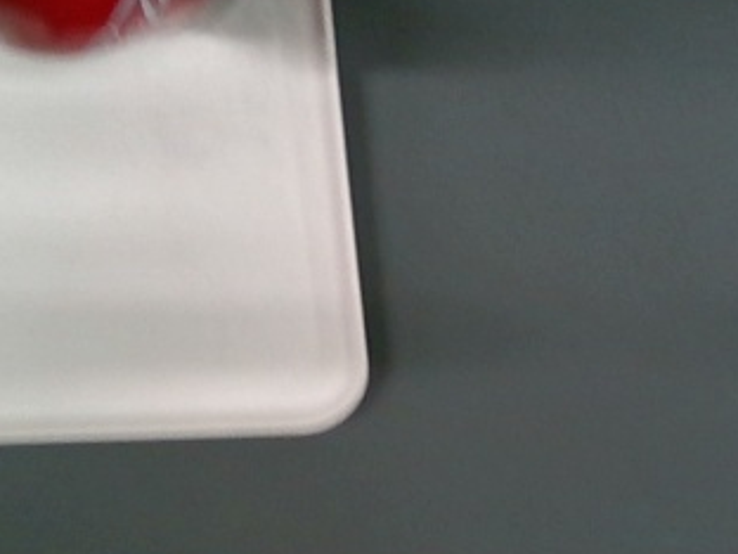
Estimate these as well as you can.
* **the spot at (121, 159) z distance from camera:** 39.9 centimeters
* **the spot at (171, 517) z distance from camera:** 46.0 centimeters
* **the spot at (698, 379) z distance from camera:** 39.9 centimeters
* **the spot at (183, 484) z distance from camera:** 45.3 centimeters
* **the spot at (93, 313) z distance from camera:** 42.5 centimeters
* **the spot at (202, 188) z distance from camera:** 39.8 centimeters
